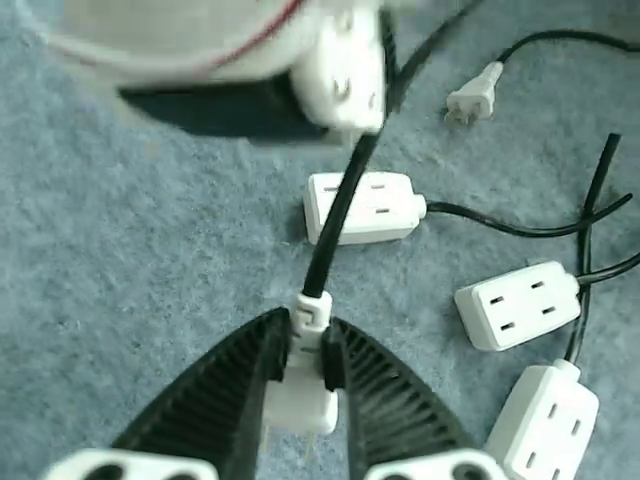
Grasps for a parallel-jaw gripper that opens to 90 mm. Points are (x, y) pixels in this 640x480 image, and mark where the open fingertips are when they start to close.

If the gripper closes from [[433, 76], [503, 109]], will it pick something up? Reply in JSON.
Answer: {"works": true}

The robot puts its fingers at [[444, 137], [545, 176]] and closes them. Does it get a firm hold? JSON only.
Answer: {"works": false, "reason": "misses"}

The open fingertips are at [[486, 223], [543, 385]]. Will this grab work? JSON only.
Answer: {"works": false, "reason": "blocked"}

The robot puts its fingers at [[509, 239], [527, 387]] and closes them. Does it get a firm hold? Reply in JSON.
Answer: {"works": false, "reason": "blocked"}

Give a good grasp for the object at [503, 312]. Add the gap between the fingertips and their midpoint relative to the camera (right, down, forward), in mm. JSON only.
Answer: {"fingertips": [[451, 358], [563, 254]], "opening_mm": 83, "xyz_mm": [84, 29, 212]}

